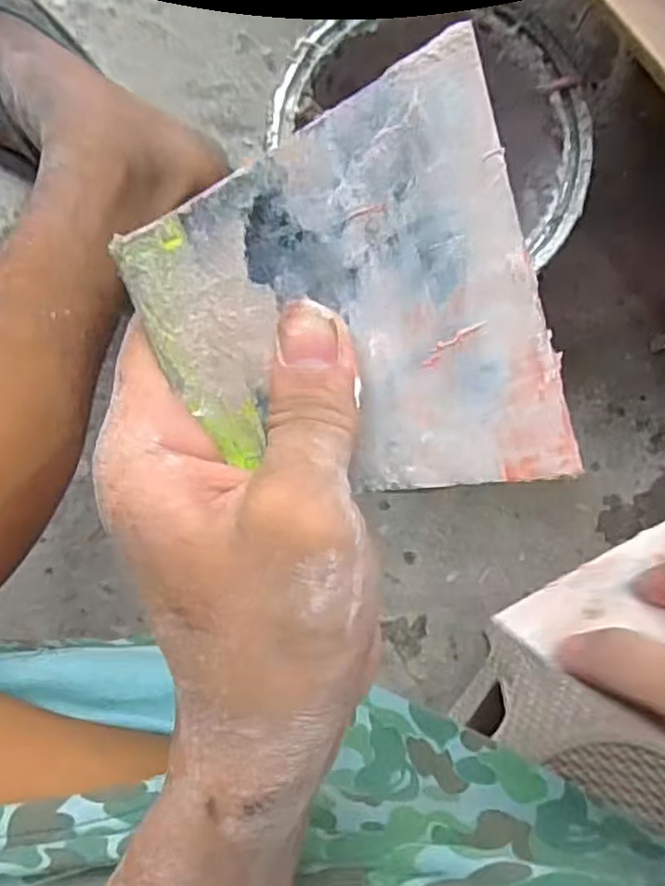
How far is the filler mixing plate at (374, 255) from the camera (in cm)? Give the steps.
Opposite edges: (445, 29), (561, 479)
Actual size ≈ 12.3 cm
Apparent size = √((561 − 445)² + (479 − 29)²) = 465 px
Focal length ≈ 710 px
Depth = focal length × actual size / apparent size = 710 × 12.3 / 465 = 18.8 cm
